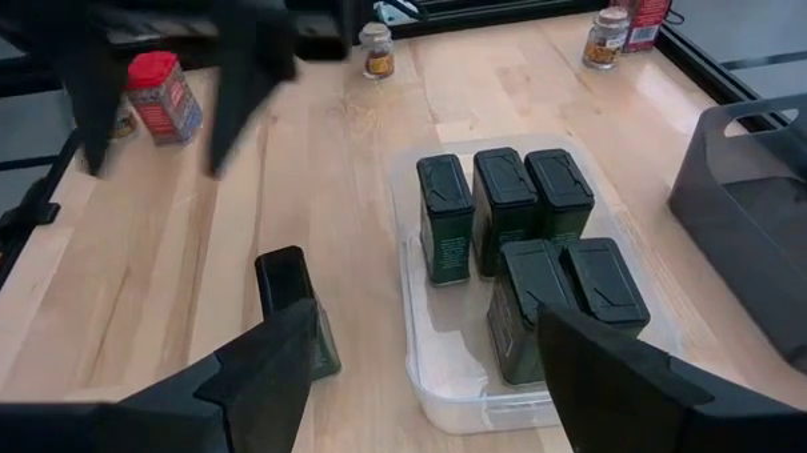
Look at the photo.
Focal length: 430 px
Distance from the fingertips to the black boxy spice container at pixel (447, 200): 18.2 centimeters.
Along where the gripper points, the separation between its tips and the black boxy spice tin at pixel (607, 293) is 10.9 centimeters.
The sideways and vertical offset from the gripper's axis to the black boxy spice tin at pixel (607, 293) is 10.8 centimeters to the right and 5.1 centimeters down.
